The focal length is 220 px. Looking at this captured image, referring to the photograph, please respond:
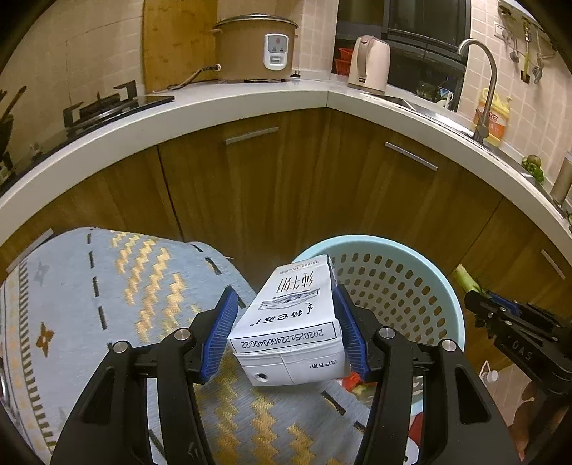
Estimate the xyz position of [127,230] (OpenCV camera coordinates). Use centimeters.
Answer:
(-29.4, -1.2, 33.3)

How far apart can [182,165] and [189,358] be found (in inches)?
14.79

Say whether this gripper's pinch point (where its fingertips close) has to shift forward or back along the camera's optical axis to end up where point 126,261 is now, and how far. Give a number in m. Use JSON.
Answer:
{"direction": "forward", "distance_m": 0.054}

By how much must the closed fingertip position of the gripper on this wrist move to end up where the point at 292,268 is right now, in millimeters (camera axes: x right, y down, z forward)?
(5, -12, 24)

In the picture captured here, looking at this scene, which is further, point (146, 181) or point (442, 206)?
point (442, 206)

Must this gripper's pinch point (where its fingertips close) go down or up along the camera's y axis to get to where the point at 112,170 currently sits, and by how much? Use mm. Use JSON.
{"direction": "up", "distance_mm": 140}

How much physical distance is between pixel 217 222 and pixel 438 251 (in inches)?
23.14

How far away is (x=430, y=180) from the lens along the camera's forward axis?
0.433 m

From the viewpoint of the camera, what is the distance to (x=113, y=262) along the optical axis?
0.595 feet

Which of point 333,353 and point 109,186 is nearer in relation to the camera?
point 333,353

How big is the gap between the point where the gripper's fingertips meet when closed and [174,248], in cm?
14.1

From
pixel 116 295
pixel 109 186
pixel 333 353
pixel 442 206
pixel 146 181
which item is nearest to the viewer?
pixel 333 353

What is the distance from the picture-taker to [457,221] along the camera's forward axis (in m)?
0.422

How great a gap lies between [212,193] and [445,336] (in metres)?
0.505

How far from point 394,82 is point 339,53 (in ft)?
1.076

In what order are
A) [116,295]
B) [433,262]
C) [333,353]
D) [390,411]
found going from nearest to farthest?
1. [390,411]
2. [333,353]
3. [116,295]
4. [433,262]

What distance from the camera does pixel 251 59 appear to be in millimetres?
477

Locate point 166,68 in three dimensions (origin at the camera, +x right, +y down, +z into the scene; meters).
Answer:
(-0.452, -0.638, 0.554)

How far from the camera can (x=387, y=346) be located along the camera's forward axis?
0.065 meters

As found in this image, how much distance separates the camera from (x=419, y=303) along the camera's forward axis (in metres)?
0.312

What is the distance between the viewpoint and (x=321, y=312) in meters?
0.093

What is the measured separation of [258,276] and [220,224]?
33.7cm

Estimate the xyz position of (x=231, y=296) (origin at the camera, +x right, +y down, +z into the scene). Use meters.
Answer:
(-0.028, 0.031, 0.108)

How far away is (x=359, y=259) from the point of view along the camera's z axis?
35.2 centimetres

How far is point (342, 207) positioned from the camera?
2.261 feet

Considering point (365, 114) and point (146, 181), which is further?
point (365, 114)
